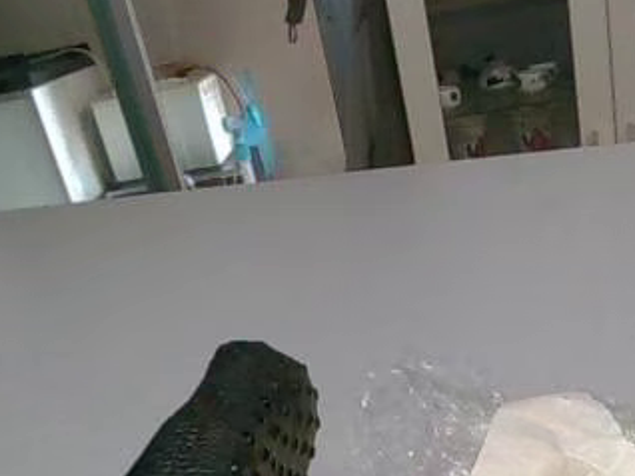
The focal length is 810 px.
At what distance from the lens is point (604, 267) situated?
1.352ft

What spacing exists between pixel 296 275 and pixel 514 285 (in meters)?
0.144

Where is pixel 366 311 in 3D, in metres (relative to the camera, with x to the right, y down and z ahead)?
(0.026, 0.039, 0.430)

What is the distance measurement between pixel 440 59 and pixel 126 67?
2.158 ft

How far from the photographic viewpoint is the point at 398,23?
1236mm

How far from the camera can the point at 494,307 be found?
1.310 ft

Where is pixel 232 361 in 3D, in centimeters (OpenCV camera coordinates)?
(-1.0, 1.4, 9.6)

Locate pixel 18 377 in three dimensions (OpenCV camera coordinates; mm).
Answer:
(-157, 75, 454)

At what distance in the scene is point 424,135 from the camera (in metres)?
1.283

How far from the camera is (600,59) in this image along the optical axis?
1.212m

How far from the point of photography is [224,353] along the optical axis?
3.93 inches

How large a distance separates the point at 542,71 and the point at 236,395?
4.108 ft

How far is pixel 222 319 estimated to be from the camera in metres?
0.465

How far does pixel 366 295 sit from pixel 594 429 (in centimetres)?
25.4

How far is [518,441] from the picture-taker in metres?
0.191

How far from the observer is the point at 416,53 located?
1247mm
